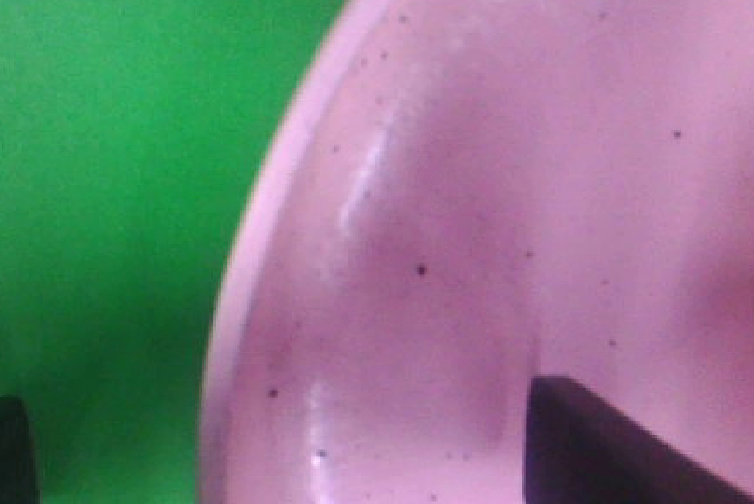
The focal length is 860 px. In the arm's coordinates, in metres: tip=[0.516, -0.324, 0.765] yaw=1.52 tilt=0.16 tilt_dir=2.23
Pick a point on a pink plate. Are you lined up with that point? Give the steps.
Pink plate: pixel (543, 158)
Where the gripper would land: (266, 448)
Offset right in the picture ≈ 0.036 m
Offset up in the picture ≈ 0.041 m
Picture right, in the arm's axes = (cos(yaw), sin(yaw)) = (cos(1.52), sin(1.52)) = (0.051, 0.999)
Picture up, in the arm's axes = (-sin(yaw), cos(yaw)) = (-0.999, 0.051)
Move = offset right × picture right + offset up × picture up = 0.036 × (0.051, 0.999) + 0.041 × (-0.999, 0.051) = (-0.039, 0.038) m
Goal = tip + move = (0.516, -0.324) + (-0.039, 0.038) = (0.477, -0.286) m
Length of the move = √((-0.039)² + 0.038²) = 0.054 m
Lined up (within 0.02 m)? 0.054 ≥ 0.02, so no
